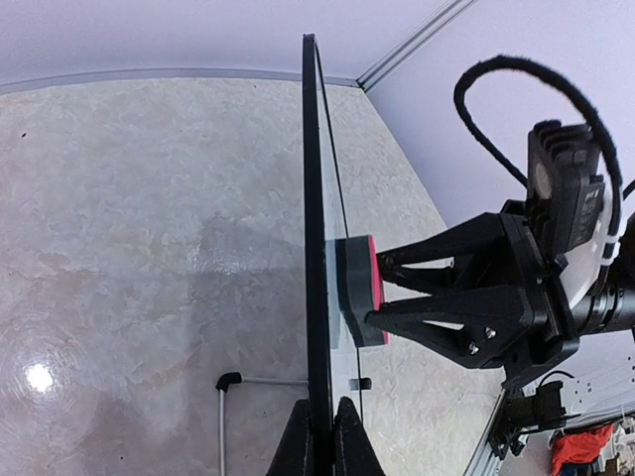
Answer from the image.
Along the optical axis, what's the offset from pixel (299, 239) to pixel (348, 102) in meters? Digits only.

0.239

How far from the camera would you say pixel (284, 233) is in meters? Digits only.

0.412

Along the viewing direction, how far away is pixel (78, 457) in meters? Digits only.

0.183

